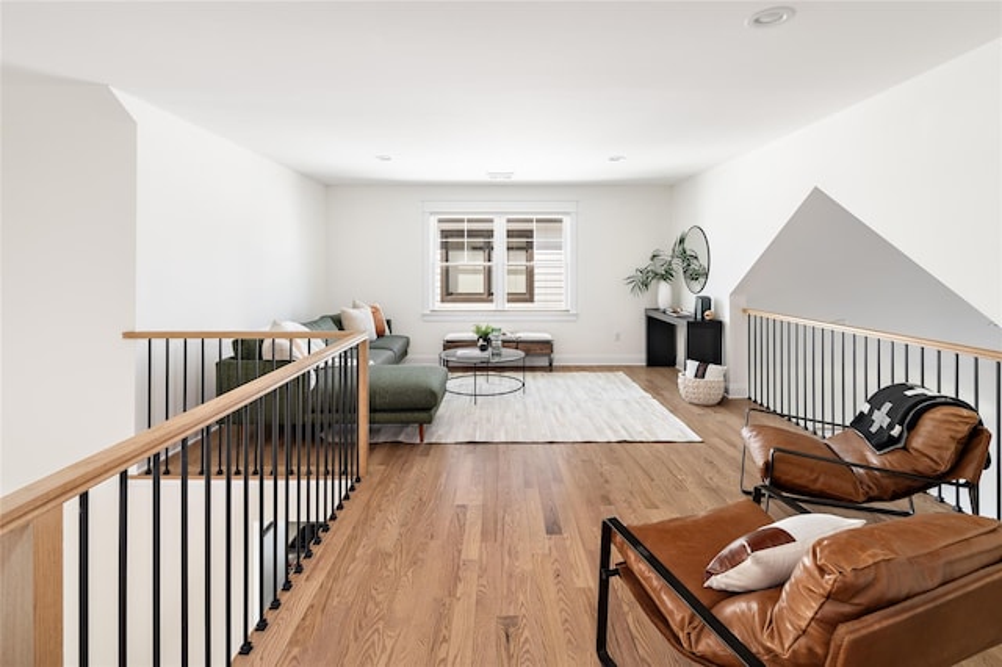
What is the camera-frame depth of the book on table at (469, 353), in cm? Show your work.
Opposite edges: (455, 353), (488, 351)
True size across the line of sight ~ 33.6 cm
Size in the image = sqrt((488 - 455)**2 + (353 - 351)**2) = 33 px
Focal length ~ 570 px
Depth = focal length * true size / size in the image = 570 * 33.6 / 33 = 580.4 cm
